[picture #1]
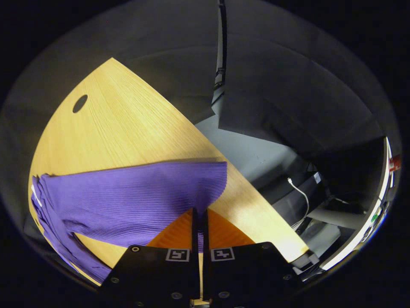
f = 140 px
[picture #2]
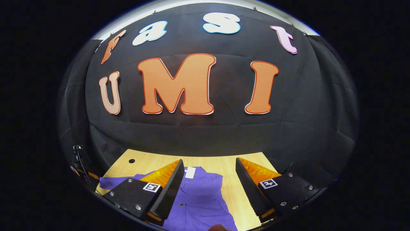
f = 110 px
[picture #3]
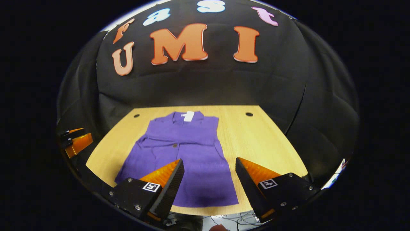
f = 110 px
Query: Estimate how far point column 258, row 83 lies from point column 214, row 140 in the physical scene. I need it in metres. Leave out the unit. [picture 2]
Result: 0.415
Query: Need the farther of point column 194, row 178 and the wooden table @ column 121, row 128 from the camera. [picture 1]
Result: wooden table @ column 121, row 128
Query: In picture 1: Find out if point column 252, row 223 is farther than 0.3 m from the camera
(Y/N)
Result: N
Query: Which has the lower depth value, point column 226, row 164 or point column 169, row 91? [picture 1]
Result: point column 226, row 164
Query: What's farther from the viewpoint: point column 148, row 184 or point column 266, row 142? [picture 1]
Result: point column 266, row 142
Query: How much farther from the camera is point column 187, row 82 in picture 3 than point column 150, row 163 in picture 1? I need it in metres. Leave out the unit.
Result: 0.479
